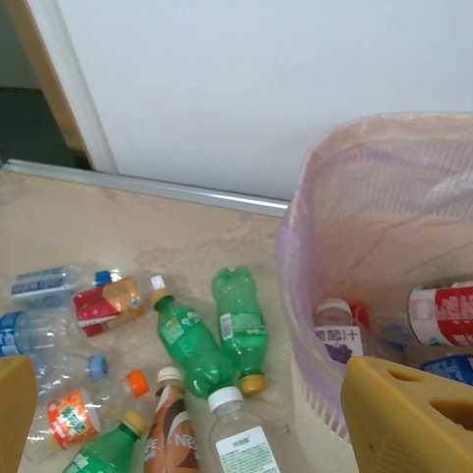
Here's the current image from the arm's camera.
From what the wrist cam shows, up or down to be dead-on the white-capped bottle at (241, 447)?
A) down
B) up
A
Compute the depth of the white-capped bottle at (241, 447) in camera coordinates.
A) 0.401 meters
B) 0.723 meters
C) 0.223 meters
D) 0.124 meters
A
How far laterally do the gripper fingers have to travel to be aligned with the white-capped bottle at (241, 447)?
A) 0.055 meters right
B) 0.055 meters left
A
